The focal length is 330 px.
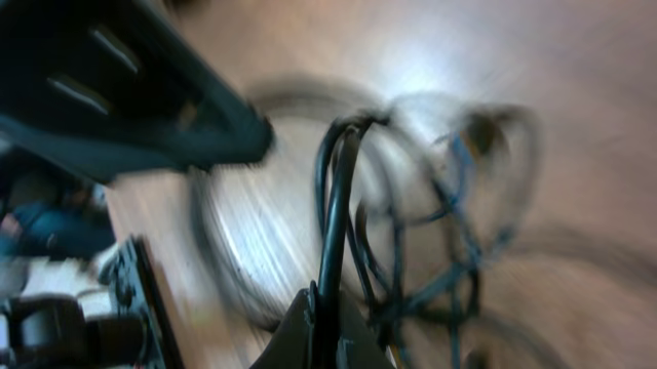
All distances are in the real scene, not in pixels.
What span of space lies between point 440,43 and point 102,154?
0.31 m

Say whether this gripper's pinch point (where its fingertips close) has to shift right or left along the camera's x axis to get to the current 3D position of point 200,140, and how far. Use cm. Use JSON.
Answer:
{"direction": "left", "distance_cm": 4.1}

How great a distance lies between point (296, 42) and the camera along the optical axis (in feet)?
1.40

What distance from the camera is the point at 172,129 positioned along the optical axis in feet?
0.35

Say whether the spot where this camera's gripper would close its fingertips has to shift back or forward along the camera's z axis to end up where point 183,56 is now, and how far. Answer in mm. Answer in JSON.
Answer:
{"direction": "forward", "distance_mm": 18}

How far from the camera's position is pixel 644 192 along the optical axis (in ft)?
0.73

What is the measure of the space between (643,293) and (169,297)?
0.48 m

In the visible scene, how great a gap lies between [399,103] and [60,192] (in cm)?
226.9

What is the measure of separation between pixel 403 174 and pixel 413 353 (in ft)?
0.51

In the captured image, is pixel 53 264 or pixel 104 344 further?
pixel 53 264

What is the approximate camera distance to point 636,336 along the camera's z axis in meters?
0.21

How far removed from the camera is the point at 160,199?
1.650 feet

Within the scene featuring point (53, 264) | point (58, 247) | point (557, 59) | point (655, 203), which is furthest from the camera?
point (53, 264)

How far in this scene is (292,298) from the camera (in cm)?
34.5

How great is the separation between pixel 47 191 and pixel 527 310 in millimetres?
2373

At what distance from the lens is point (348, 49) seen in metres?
0.38

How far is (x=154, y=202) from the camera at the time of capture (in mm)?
509

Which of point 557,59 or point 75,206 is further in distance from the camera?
point 75,206

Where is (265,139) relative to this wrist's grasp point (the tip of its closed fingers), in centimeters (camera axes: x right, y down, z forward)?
(-2.1, -5.0, 2.1)

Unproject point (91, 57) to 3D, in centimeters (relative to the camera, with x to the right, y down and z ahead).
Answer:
(-7.7, -4.2, 10.9)

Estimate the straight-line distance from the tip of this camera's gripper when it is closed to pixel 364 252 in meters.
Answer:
0.23

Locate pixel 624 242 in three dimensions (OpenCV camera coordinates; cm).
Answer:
(20.2, 4.0, 22.3)

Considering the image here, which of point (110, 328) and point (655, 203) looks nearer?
point (655, 203)

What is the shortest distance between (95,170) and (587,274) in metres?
0.30

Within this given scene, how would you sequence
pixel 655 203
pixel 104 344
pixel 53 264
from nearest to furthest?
pixel 655 203
pixel 104 344
pixel 53 264

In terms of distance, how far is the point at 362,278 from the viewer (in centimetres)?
31.1

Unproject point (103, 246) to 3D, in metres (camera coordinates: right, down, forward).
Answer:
(-1.334, 0.379, 1.985)
